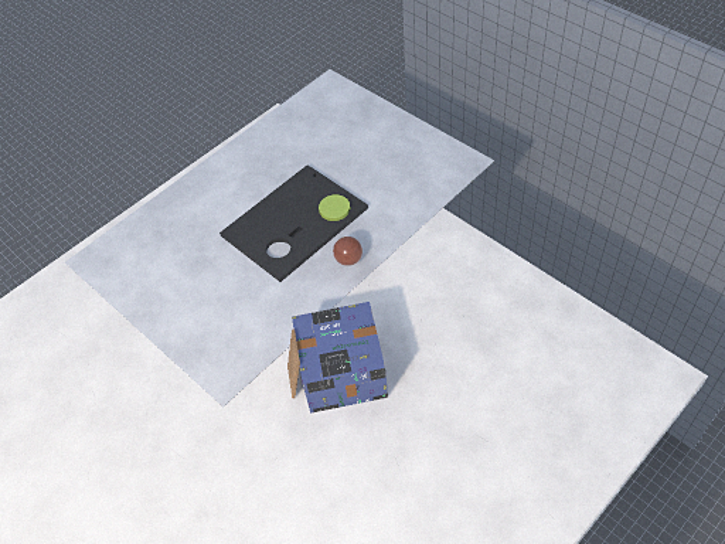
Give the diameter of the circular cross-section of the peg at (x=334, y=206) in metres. 0.05 m.
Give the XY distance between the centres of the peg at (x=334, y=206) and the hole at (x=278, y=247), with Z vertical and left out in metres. 0.11 m.
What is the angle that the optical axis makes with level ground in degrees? 53°.
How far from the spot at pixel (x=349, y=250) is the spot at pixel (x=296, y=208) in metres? 0.14 m.
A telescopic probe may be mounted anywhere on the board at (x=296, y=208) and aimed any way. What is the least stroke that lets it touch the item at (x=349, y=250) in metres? 0.03 m.
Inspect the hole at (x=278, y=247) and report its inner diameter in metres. 0.04 m.
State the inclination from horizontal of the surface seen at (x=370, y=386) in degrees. 90°.
